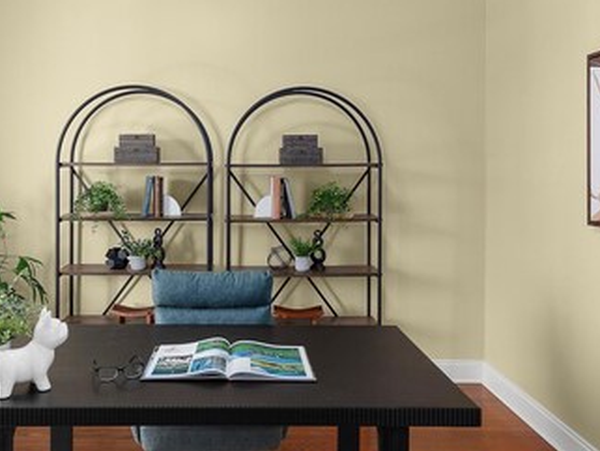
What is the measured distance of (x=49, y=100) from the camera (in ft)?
14.6

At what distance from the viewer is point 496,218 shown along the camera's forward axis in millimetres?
4513

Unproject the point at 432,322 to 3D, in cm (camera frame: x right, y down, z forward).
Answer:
(79, 59, 469)

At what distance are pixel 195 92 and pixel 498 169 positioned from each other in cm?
180

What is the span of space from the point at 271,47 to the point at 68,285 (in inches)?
73.6

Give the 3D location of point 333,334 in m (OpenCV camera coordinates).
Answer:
(0.11, 0.36, 2.56)

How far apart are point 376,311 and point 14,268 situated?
2203mm

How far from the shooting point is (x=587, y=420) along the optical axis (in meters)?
3.37

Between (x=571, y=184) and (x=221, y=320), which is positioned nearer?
(x=221, y=320)

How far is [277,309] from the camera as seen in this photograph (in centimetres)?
441

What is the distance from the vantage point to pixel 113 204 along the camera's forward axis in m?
4.22

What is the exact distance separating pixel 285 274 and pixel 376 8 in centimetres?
166

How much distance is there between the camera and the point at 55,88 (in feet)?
14.6

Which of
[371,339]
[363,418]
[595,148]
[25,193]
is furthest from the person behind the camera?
[25,193]

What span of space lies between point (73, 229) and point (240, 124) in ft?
3.86

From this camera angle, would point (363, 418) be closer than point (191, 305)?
Yes

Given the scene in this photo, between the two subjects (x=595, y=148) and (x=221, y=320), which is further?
(x=595, y=148)

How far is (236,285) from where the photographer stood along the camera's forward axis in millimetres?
2779

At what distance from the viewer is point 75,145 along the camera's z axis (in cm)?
447

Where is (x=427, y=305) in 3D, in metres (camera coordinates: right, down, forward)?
(0.76, 0.49, 4.68)

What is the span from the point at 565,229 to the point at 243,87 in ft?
6.51

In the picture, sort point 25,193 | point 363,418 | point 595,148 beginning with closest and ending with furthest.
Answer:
point 363,418, point 595,148, point 25,193

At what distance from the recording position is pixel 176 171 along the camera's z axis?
4.52 m
